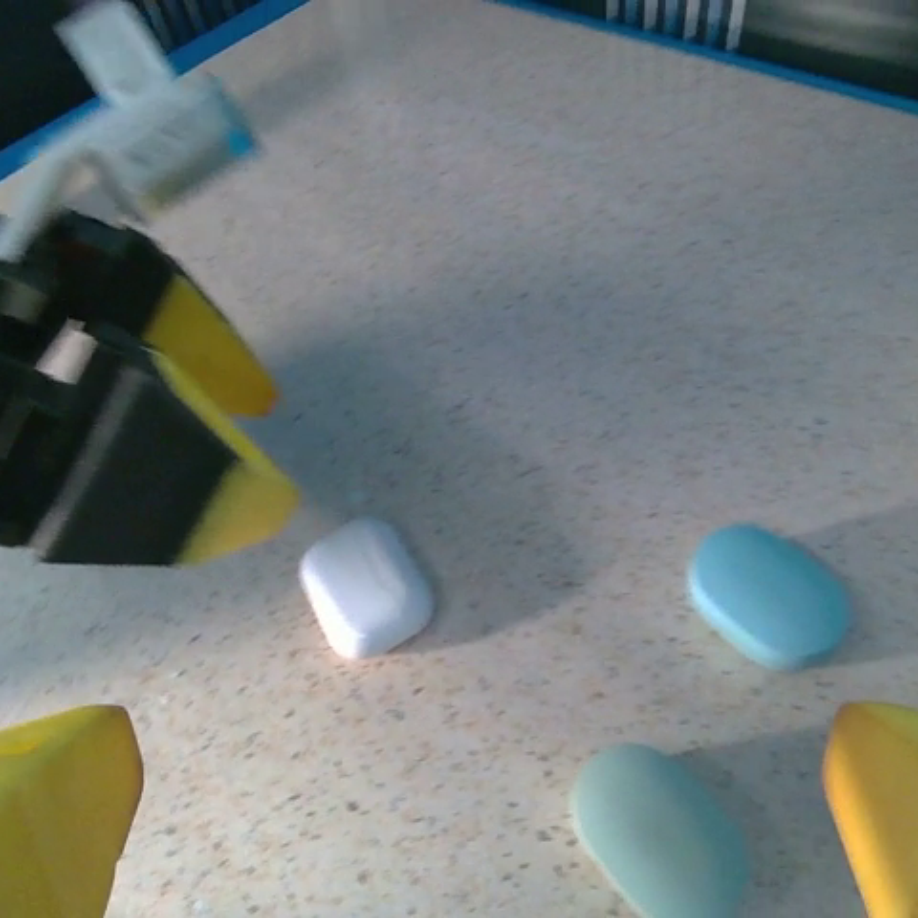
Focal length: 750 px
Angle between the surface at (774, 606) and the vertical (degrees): 86
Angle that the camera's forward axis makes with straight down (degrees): 37
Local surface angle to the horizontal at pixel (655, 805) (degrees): 2
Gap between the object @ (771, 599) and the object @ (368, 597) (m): 0.10
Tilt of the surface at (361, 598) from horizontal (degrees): 5
